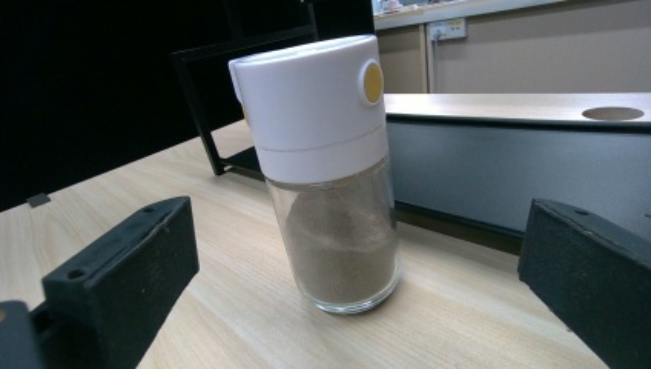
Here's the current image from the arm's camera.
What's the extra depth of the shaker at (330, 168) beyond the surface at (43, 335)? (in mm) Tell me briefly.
Approximately 87 millimetres.
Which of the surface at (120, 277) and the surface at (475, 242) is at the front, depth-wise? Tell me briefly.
That's the surface at (120, 277).
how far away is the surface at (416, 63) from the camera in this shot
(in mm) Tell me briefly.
About 1612 millimetres.
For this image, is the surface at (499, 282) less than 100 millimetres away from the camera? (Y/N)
N
